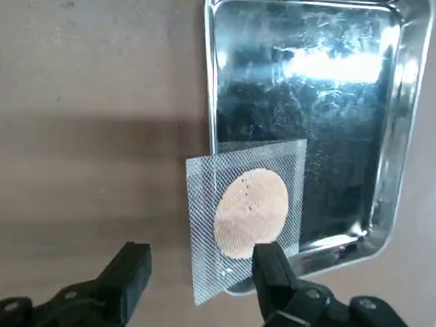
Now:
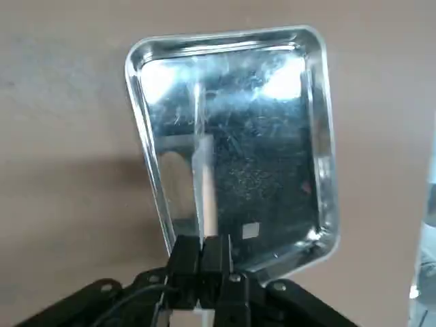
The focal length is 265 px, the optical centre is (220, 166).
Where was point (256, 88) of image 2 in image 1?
[339, 55]
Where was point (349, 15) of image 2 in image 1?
out of view
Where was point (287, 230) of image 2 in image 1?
[333, 221]
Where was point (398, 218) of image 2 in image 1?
out of view
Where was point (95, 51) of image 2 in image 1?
out of view
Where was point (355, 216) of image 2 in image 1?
[405, 217]
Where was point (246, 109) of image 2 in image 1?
[323, 78]
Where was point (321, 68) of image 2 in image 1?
[421, 41]
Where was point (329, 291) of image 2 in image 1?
[358, 290]
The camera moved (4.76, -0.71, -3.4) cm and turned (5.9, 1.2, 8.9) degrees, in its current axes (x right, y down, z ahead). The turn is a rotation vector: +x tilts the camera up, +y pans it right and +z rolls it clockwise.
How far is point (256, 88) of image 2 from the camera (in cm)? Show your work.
Same point in image 1: (339, 55)
Lens distortion: small
Without the rotation = (339, 55) rotated by (-5.9, -1.2, -8.9) degrees = (312, 71)
Disparity in x = 312 − 256 = 56 px
Pixels from centre = 312 − 220 = 92 px
Depth = (focal length × move right − pixels from centre × move ahead) / disparity = (265 × 4.76 − 92 × (-3.4)) / 56 = (1261.4 − (-312.8)) / 56 = 1574.2 / 56 = 28.1 cm
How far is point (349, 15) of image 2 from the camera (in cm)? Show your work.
Same point in image 1: out of view, so can't triangulate
Estimated depth ≈ 30.6 cm
